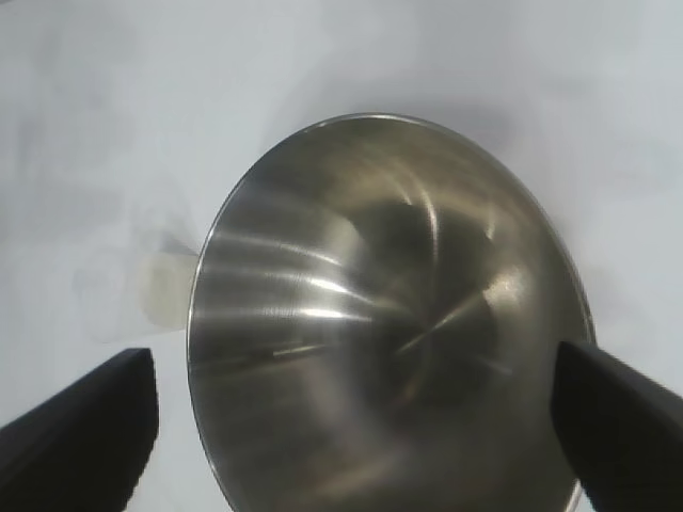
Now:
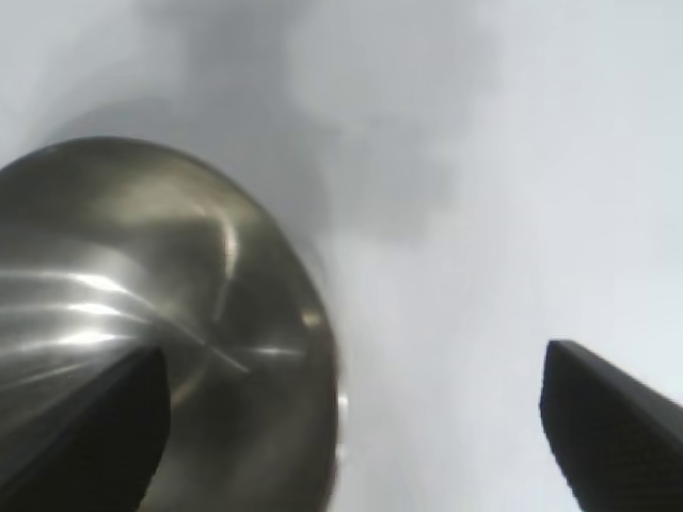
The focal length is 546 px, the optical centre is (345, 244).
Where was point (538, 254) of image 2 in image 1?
[583, 188]
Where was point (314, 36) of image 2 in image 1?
[369, 66]
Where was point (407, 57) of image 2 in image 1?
[441, 58]
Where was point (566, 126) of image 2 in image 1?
[587, 70]
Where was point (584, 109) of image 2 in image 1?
[601, 51]
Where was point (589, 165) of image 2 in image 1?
[617, 97]
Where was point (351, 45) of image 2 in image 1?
[397, 63]
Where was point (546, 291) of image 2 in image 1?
[599, 220]
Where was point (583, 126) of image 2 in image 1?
[603, 65]
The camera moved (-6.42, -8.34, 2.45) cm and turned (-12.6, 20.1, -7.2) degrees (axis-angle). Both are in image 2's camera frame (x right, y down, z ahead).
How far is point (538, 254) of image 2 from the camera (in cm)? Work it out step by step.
Same point in image 1: (583, 188)
Lens distortion: small
Corrected for the turn = (583, 188) rotated by (12.6, -20.1, 7.2) degrees = (395, 89)
Disparity in y = 89 - 254 = -165 px
Pixels from centre = 89 - 244 = -155 px
Depth = (focal length × move down - pixels from centre × move ahead) / disparity = (546 × (-8.34) - (-155) × 2.45) / (-165) = (-4553.64 - (-379.75)) / (-165) = -4173.89 / (-165) = 25.3 cm
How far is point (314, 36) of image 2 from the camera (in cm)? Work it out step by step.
Same point in image 1: (369, 66)
Lens distortion: small
Corrected for the turn = (369, 66) rotated by (12.6, -20.1, 7.2) degrees = (198, -100)
Disparity in y = -100 - 36 = -136 px
Pixels from centre = -100 - 244 = -344 px
Depth = (focal length × move down - pixels from centre × move ahead) / disparity = (546 × (-8.34) - (-344) × 2.45) / (-136) = (-4553.64 - (-842.8)) / (-136) = -3710.84 / (-136) = 27.3 cm
